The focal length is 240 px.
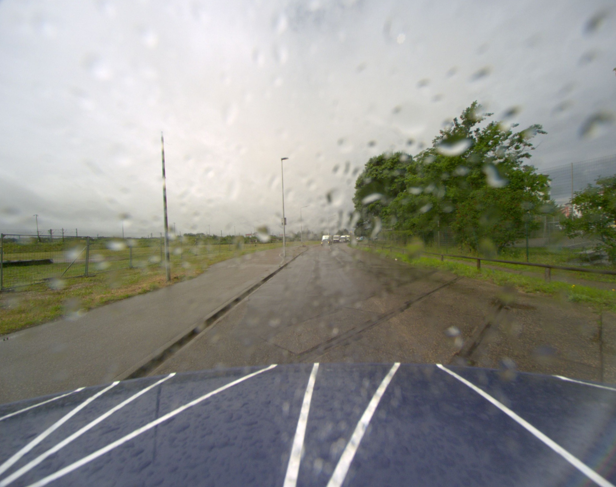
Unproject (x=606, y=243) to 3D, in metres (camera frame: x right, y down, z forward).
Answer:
(9.93, 0.00, 7.55)

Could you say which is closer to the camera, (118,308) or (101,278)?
(118,308)

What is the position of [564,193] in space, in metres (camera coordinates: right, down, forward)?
(18.67, -3.63, 16.66)

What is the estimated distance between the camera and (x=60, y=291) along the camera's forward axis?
29.5 feet

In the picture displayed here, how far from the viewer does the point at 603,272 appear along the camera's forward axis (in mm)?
8069

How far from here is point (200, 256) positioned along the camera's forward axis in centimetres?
2486

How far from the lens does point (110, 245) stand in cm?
1330

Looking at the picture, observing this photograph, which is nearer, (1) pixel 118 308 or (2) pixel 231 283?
(1) pixel 118 308

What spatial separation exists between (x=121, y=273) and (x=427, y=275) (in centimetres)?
1546

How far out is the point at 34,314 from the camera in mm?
5846

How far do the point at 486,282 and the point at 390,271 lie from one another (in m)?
4.28

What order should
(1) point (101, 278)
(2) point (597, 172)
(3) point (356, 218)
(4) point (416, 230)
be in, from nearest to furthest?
(1) point (101, 278) < (2) point (597, 172) < (4) point (416, 230) < (3) point (356, 218)

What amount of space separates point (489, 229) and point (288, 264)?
39.6ft

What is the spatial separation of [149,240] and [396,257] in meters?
17.0

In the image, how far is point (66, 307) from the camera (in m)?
6.42

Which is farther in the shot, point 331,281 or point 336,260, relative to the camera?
point 336,260

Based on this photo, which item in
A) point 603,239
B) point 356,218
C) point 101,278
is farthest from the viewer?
point 356,218

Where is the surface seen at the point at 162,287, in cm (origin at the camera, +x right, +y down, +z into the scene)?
(-503, 154, 856)

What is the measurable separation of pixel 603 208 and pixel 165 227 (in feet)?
49.1

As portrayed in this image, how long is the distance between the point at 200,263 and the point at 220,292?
1185 cm

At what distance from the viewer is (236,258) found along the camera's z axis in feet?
67.3

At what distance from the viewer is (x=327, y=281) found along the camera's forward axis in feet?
30.5

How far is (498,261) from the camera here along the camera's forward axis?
10.7 m
